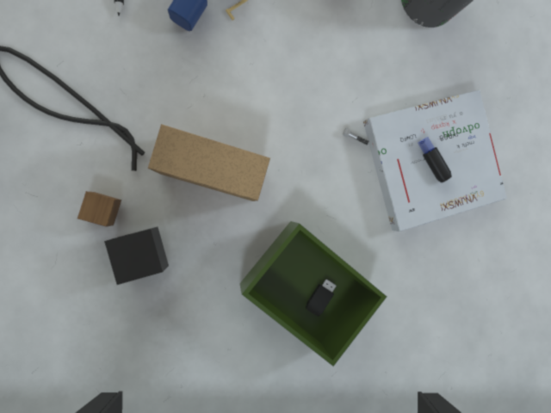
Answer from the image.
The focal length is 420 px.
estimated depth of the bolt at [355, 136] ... 18.9 in
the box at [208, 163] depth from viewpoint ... 15.4 in
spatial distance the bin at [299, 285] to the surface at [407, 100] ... 10.1 in
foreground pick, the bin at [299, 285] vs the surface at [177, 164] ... The surface at [177, 164]
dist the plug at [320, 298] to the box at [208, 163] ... 7.9 in
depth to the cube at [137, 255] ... 16.4 in
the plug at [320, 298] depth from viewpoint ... 18.6 in
